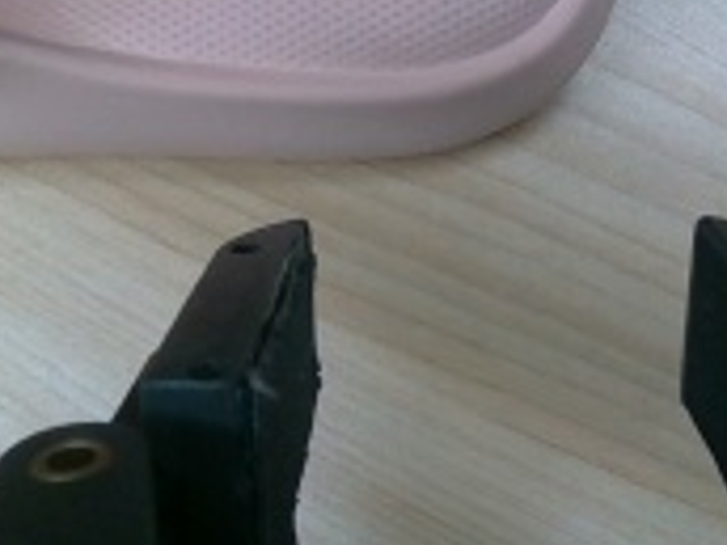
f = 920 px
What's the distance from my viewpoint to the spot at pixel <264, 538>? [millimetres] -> 78 millimetres.
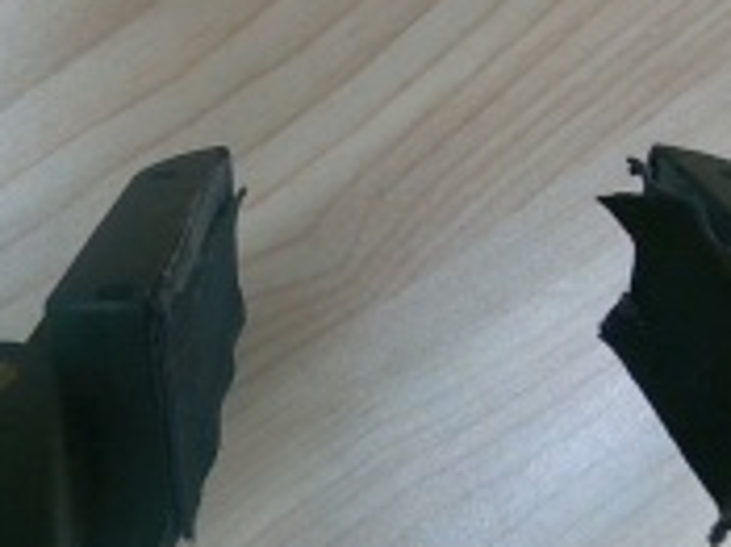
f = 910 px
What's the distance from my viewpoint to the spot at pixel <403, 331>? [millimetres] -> 173 millimetres.
